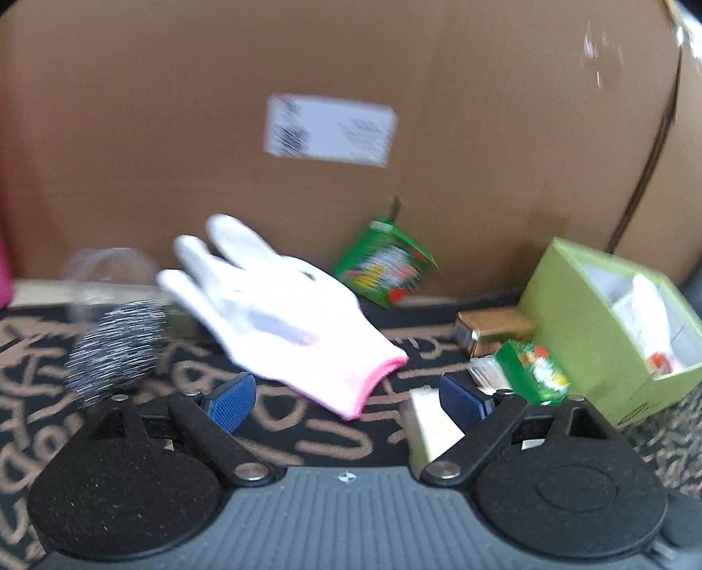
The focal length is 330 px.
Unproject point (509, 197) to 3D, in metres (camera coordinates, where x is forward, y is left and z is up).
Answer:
(0.247, -0.139, 0.085)

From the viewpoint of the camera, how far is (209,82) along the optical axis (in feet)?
0.491

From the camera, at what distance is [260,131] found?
7.01 inches

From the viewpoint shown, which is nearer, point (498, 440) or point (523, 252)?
point (498, 440)

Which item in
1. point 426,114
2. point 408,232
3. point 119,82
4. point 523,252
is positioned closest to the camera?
point 119,82

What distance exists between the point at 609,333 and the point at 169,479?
10.14 inches

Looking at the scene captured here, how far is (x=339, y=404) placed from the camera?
17.8cm

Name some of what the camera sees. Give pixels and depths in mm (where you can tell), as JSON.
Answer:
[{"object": "clear cup", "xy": [105, 272]}, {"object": "steel scrubber", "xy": [116, 350], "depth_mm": 139}, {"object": "whole white glove", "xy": [281, 311], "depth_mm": 190}]

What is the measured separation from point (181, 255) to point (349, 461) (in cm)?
16.5

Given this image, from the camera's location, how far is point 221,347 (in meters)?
0.201

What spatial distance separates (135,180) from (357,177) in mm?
153

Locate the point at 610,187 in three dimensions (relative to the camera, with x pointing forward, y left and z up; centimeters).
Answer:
(26.2, -29.6, 12.2)

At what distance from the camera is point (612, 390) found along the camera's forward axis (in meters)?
0.166

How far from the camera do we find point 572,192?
0.843ft

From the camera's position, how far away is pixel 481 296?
1.042 ft

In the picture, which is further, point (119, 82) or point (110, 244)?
point (110, 244)

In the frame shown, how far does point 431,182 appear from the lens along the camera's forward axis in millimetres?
225

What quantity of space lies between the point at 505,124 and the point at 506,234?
0.348ft
